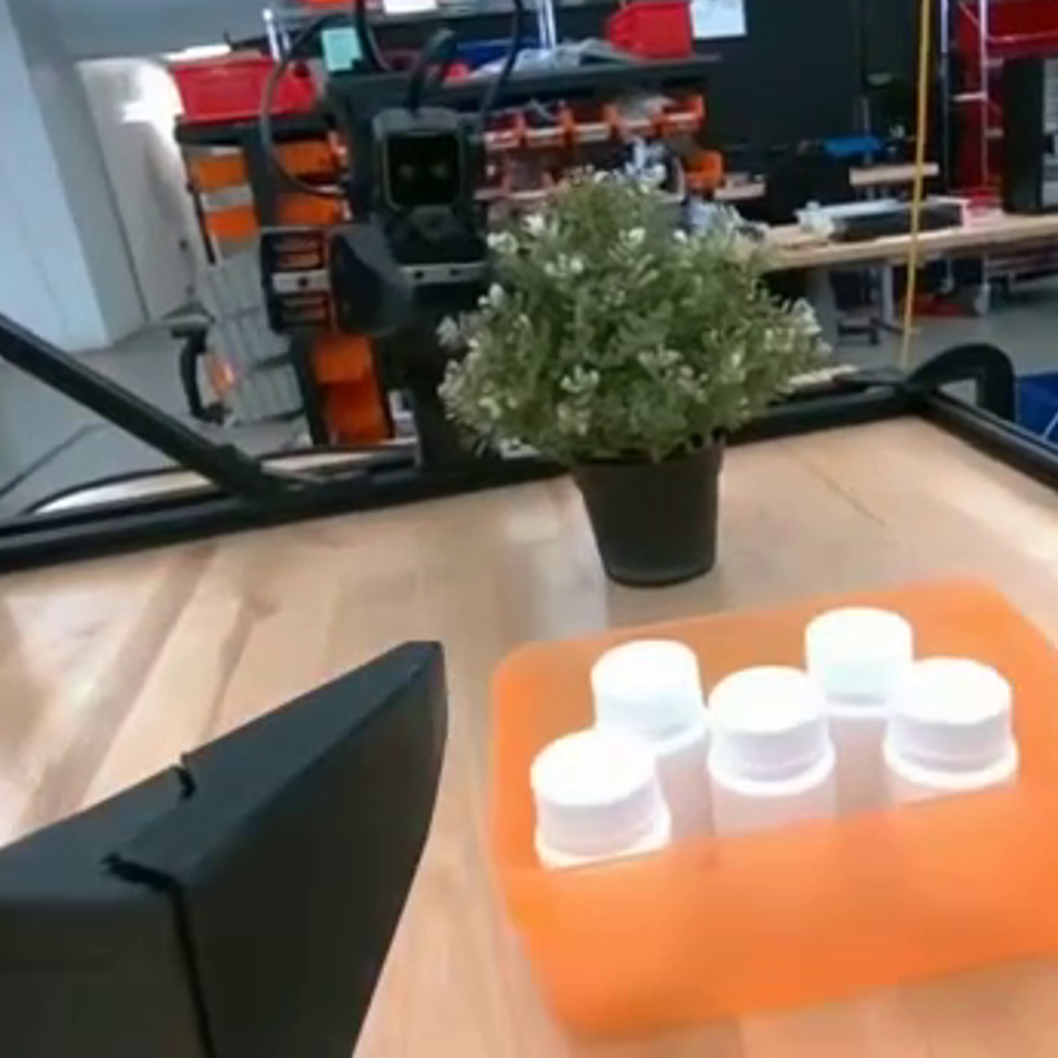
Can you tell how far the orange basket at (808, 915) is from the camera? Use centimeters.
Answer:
27 cm
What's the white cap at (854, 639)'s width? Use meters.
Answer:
0.03 m
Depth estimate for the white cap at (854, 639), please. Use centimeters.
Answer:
33 cm
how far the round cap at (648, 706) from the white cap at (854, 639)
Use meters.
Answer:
0.07 m
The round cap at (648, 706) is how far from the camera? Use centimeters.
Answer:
32 cm
